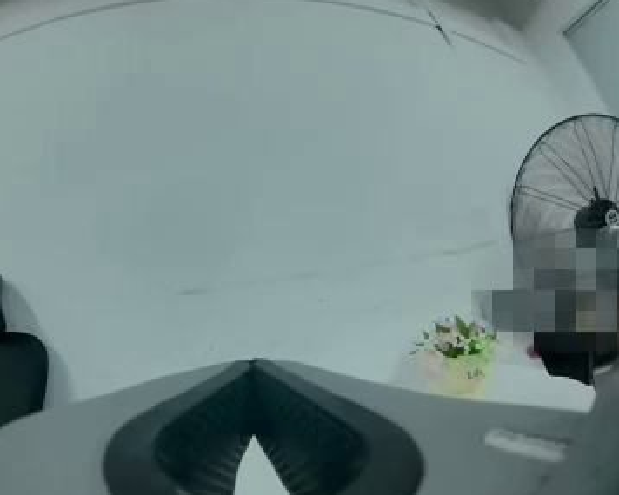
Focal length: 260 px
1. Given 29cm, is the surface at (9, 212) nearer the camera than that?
no
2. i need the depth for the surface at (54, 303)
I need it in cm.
roughly 42cm
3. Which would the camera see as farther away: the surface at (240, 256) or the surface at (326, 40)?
the surface at (326, 40)
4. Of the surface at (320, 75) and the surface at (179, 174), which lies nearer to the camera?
the surface at (179, 174)
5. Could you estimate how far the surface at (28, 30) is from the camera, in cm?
roughly 45cm
